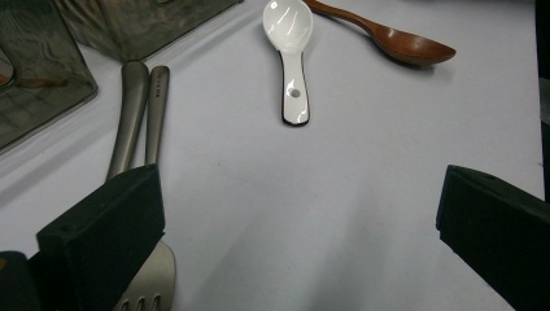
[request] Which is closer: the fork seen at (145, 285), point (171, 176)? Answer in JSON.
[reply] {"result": "fork seen at (145, 285)"}
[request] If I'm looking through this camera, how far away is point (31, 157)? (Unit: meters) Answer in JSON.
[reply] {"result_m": 0.151}
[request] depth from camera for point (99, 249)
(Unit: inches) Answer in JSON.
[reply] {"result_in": 2.4}
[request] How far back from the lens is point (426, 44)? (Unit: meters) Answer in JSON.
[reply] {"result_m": 0.223}
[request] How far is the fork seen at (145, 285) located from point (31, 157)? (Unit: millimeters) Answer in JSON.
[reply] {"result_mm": 102}
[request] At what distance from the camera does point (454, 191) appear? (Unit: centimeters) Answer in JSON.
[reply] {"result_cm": 7.7}
